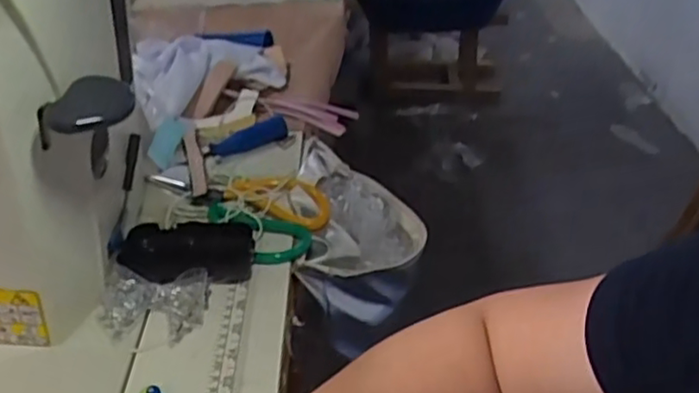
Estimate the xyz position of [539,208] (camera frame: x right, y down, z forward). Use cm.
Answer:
(51.2, 3.4, 179.4)

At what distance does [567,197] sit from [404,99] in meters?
0.664

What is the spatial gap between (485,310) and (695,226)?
111.0 centimetres

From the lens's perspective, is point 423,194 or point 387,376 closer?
point 387,376

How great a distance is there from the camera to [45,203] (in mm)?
464

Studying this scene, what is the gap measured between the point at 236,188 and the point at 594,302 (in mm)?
385

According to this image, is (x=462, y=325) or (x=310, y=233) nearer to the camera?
(x=462, y=325)

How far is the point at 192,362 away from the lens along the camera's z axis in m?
0.502

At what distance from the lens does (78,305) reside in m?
0.510

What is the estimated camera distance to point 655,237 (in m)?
1.868

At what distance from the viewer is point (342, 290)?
619 millimetres

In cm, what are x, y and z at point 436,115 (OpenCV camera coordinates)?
(27.5, -25.6, 211.7)

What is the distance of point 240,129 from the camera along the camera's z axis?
724mm

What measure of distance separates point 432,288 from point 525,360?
1318 mm

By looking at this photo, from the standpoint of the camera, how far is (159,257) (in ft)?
1.900

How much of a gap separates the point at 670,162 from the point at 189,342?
64.55 inches

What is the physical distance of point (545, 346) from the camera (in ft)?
1.122

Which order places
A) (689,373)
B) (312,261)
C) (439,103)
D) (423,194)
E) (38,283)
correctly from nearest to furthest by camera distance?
(689,373), (38,283), (312,261), (423,194), (439,103)

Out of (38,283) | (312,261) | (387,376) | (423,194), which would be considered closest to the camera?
(387,376)

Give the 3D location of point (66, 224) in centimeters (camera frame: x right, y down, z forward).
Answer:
(-20.9, 2.1, 49.3)

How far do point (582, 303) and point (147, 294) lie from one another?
358 mm

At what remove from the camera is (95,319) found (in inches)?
20.48
